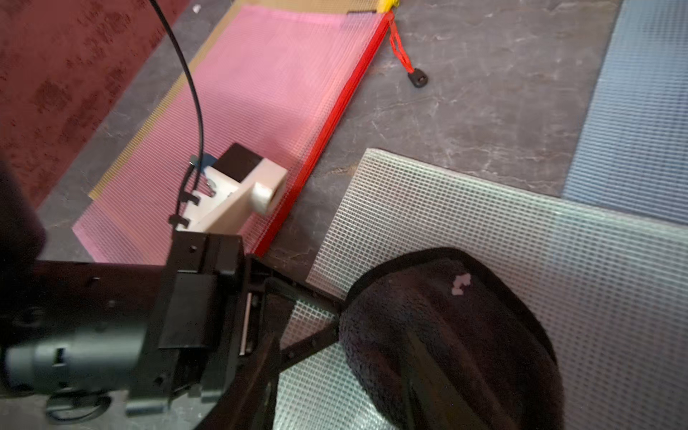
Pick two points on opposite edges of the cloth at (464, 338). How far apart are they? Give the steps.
Real span ≈ 11.6 cm
Edge pixels: (340, 338), (548, 338)
Apparent span = 548 − 340 = 208 px
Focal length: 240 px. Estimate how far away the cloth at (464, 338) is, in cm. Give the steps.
Distance = focal length × real span ÷ apparent span = 240 × 11.6 ÷ 208 = 13.4 cm
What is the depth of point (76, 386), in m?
0.105
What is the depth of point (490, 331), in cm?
14.0
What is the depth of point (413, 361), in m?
0.083
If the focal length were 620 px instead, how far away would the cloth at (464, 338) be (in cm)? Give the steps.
Distance = focal length × real span ÷ apparent span = 620 × 11.6 ÷ 208 = 34.6 cm
